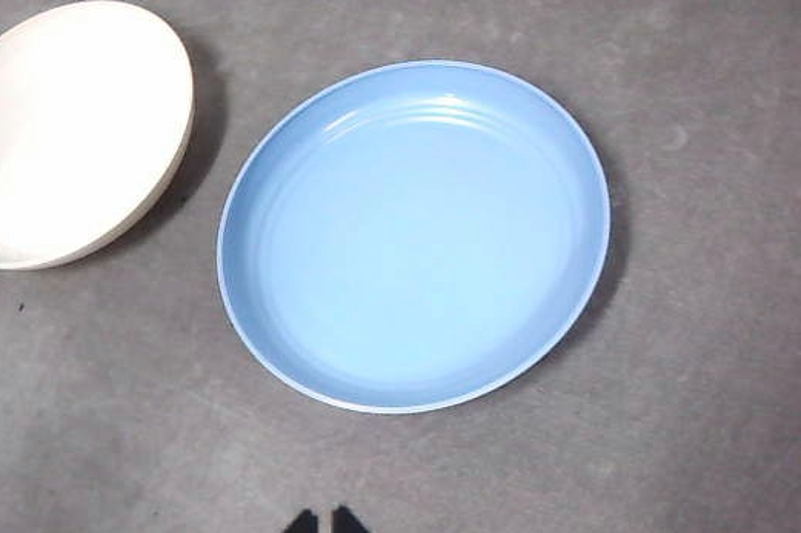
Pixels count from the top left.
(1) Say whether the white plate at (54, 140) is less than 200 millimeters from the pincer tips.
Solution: no
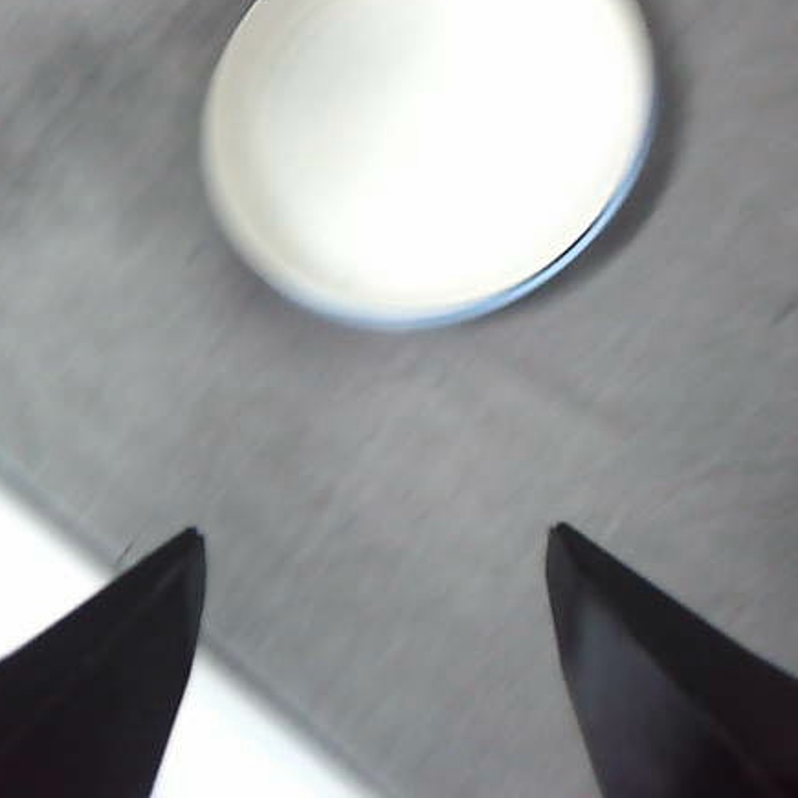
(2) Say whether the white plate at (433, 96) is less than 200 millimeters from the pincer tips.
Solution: no
